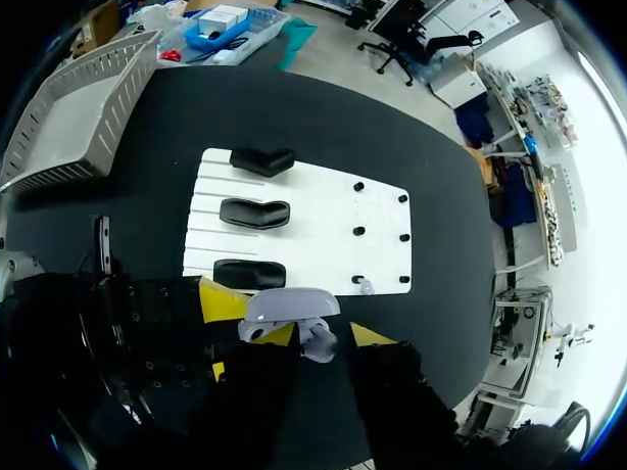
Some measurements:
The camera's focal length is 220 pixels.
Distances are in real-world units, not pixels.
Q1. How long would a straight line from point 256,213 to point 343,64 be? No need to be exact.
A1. 1.93 m

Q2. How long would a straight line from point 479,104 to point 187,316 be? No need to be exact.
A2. 3.34 m

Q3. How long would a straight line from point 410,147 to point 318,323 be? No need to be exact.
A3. 0.37 m

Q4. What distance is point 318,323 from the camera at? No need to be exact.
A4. 0.10 m

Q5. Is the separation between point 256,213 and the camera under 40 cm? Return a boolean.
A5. true

